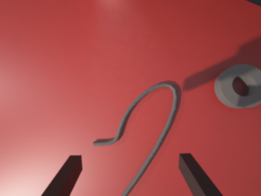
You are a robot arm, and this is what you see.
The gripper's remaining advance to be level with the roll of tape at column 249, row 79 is 8.7 cm.
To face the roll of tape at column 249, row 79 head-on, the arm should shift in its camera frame up.
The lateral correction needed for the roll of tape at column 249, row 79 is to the right.
